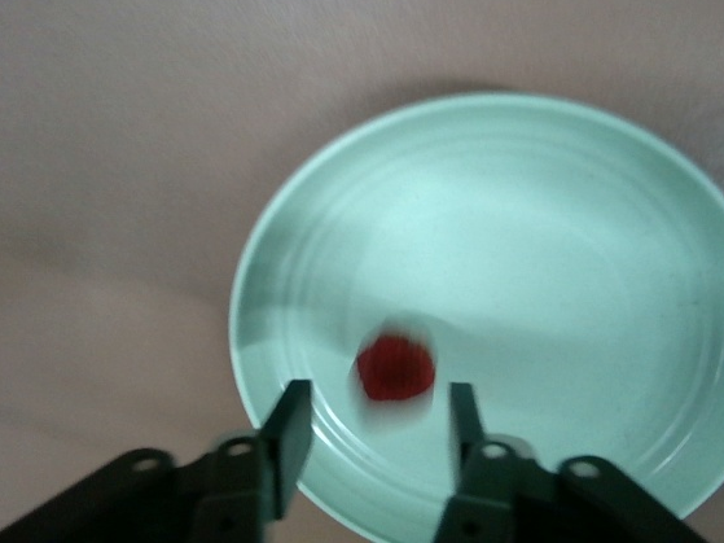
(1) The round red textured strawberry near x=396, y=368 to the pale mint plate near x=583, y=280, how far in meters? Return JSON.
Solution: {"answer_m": 0.082}
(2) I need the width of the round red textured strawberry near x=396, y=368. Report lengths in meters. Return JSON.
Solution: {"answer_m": 0.030}
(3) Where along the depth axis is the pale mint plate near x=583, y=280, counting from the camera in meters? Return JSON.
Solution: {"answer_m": 0.192}
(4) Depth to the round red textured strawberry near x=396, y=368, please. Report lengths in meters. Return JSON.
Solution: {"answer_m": 0.206}
